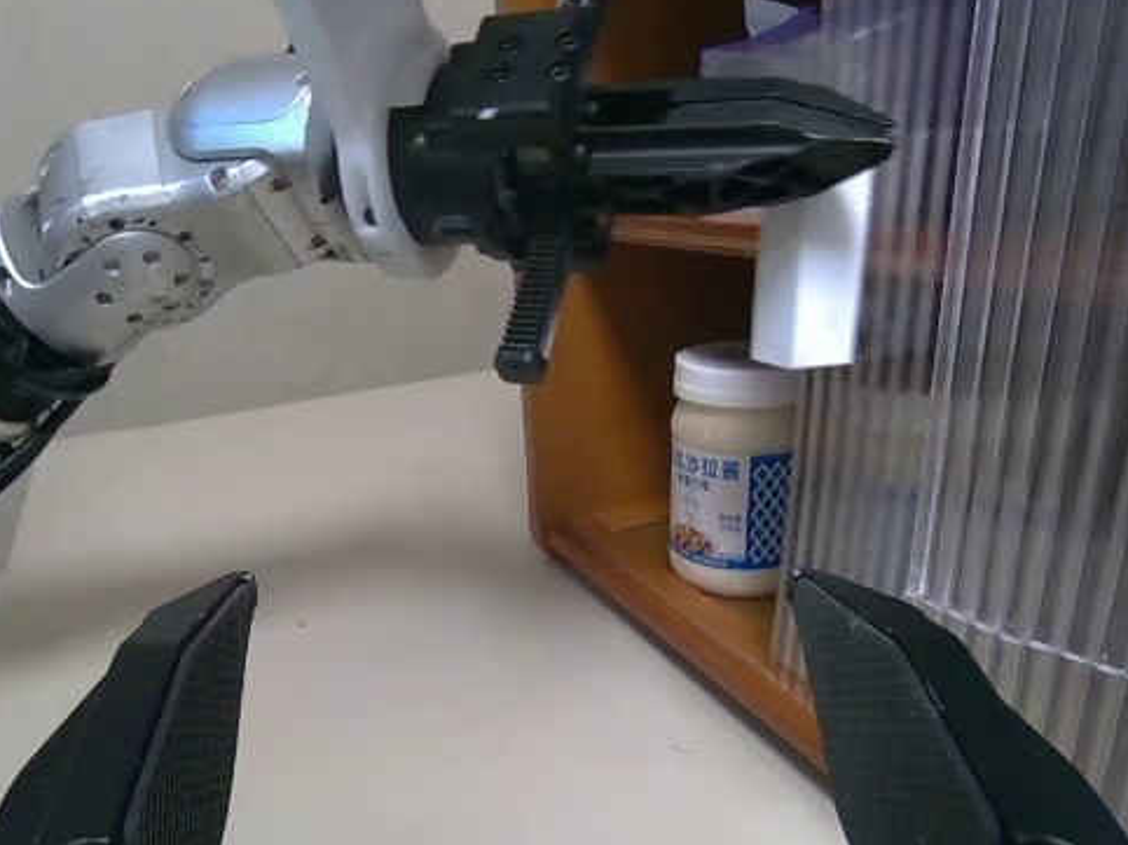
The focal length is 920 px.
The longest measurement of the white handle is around 4 cm.
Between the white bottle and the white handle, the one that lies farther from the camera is the white bottle.
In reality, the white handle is 3 cm wide.
